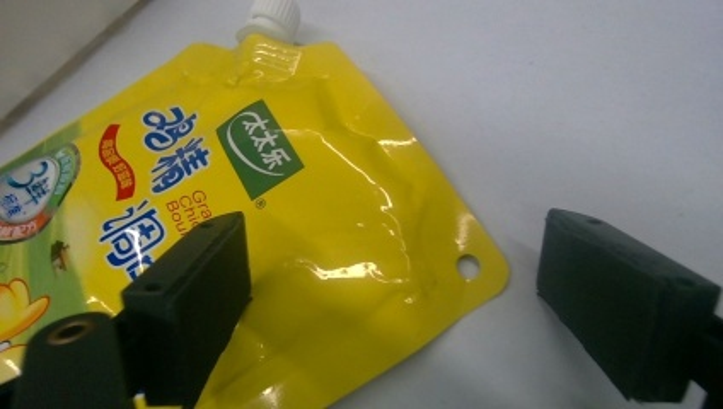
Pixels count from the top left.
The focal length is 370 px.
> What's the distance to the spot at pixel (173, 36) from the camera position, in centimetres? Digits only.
18.7
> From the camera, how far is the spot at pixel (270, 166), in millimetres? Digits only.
115
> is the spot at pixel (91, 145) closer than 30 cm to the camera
Yes.
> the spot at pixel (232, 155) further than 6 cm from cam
Yes.
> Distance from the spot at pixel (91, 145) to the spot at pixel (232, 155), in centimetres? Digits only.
6.2
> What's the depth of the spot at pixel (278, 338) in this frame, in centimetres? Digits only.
9.6
